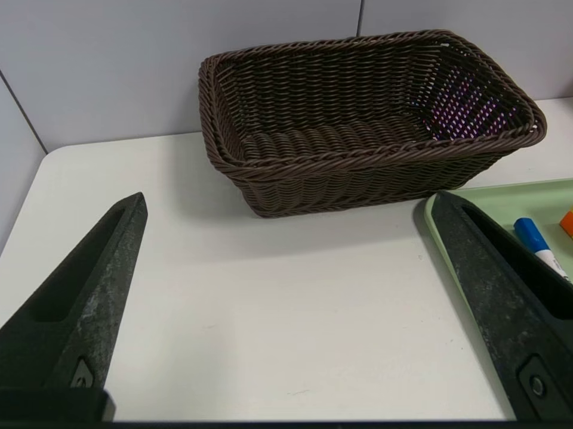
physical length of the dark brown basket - 30 cm
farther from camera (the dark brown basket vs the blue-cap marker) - the dark brown basket
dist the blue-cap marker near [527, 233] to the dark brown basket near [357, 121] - 22 cm
